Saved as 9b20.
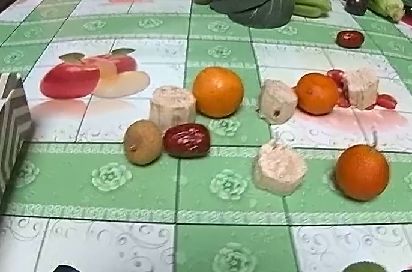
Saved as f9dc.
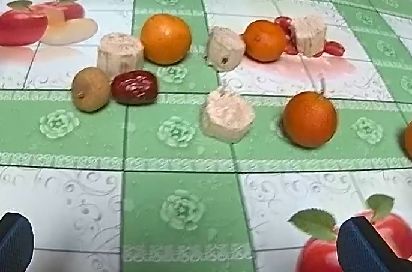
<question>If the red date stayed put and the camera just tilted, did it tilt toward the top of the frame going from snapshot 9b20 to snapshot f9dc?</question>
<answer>No.</answer>
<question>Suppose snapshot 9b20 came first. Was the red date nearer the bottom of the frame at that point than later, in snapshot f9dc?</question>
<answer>Yes.</answer>
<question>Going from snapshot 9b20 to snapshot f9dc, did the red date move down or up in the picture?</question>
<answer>Up.</answer>
